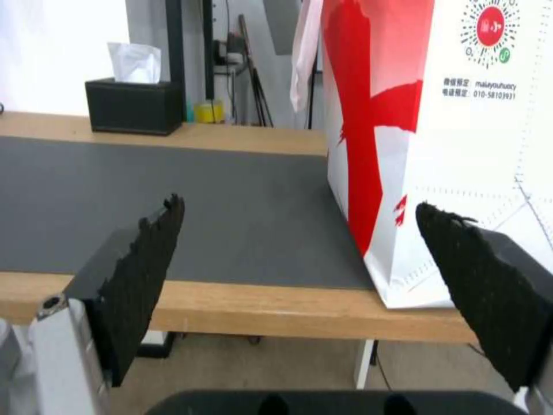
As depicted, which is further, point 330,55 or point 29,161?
point 29,161

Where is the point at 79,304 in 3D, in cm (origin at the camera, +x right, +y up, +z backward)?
(-4.8, -1.8, -6.8)

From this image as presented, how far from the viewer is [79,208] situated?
15.55 inches

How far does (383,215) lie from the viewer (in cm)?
25.5

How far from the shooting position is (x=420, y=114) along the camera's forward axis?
0.718 feet

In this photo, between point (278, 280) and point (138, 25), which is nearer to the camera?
point (278, 280)

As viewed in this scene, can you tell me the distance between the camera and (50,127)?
2.266 feet

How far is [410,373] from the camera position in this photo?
131.3 cm

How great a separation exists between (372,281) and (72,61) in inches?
36.50

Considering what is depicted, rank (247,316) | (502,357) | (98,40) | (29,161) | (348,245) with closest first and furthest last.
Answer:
(502,357) < (247,316) < (348,245) < (29,161) < (98,40)

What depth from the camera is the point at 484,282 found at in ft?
0.289

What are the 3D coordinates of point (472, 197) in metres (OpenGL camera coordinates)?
(0.162, 0.005, -0.229)

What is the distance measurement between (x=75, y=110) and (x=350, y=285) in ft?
3.015

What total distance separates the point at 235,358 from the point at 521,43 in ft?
4.237

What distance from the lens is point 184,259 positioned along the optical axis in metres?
0.320

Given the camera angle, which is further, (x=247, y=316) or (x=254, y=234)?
(x=254, y=234)

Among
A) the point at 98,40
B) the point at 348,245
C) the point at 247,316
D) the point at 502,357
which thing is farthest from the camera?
the point at 98,40

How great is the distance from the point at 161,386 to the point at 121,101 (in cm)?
88.4

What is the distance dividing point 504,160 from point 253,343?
1272 mm

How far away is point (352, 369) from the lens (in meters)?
1.301

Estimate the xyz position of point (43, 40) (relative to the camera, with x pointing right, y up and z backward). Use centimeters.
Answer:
(-65.3, 34.9, -78.2)

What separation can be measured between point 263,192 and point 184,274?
8.06 inches

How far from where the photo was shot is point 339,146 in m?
0.316
